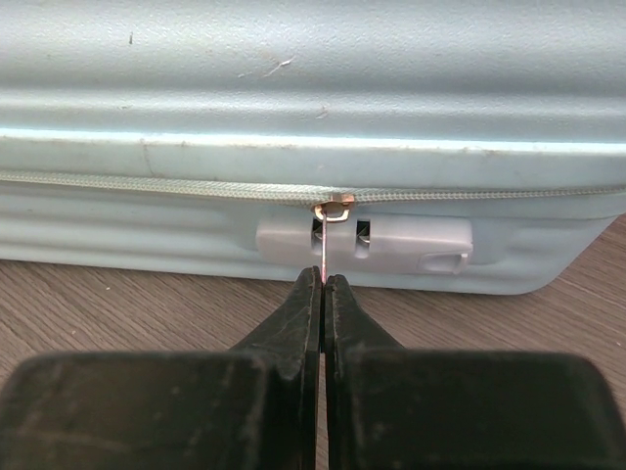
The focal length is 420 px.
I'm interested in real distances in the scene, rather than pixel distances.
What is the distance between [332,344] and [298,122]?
0.07m

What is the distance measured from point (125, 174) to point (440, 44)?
11.2cm

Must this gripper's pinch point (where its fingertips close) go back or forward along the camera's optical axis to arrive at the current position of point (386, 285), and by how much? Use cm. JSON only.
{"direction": "forward", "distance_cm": 7.7}

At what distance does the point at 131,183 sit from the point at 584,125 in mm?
151

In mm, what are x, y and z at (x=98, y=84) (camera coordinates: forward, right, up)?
(128, -64, 45)

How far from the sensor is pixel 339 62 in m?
0.11

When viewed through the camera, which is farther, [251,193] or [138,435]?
[251,193]

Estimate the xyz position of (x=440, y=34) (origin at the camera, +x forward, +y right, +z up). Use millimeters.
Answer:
(106, 32, 51)

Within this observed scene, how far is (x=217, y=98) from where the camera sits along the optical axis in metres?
0.13

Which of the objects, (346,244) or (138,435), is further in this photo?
(346,244)

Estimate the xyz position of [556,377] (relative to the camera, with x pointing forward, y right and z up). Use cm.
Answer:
(3.3, 2.0, -1.1)

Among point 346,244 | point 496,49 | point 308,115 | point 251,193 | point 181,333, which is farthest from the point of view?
point 181,333

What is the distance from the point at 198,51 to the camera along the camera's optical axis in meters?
0.12

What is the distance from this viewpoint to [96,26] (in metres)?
0.12

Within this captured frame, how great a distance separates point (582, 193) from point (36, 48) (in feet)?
0.57

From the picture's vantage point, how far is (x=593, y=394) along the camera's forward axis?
1.26 inches

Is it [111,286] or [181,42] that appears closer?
[181,42]

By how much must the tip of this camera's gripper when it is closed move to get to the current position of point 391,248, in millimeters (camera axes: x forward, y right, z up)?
(22, 28, 12)

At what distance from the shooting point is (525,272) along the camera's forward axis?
0.663ft

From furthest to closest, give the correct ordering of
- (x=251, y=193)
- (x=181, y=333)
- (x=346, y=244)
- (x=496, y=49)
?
(x=181, y=333) > (x=346, y=244) > (x=251, y=193) > (x=496, y=49)

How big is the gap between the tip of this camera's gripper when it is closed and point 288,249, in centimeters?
3.5

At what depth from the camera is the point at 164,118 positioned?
132mm

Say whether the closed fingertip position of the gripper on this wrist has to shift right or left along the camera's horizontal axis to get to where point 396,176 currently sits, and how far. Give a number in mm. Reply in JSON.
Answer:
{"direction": "right", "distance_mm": 23}

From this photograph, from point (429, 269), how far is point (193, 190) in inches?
4.11

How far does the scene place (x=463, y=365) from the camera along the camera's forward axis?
0.111 feet

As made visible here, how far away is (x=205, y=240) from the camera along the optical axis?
21.2 centimetres

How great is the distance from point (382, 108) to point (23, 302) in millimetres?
250
